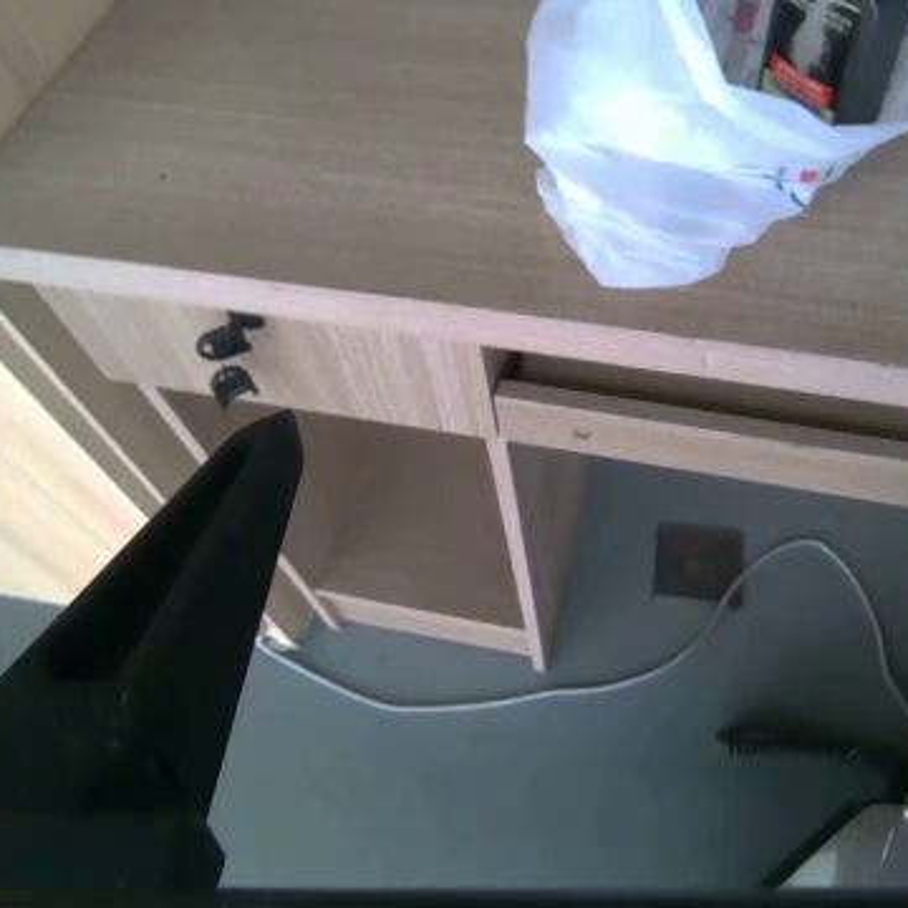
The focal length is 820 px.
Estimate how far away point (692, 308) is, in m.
0.42
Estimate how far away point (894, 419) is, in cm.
49.1
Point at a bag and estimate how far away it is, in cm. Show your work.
Location: (692, 160)
Edges: (528, 143), (884, 143)
Size in the image = 884 - 528 = 356 px
Real size ≈ 16.5 cm
Distance from the camera = focal length * real size / size in the image = 820 * 16.5 / 356 = 38.0 cm
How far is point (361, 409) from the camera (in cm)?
56.6
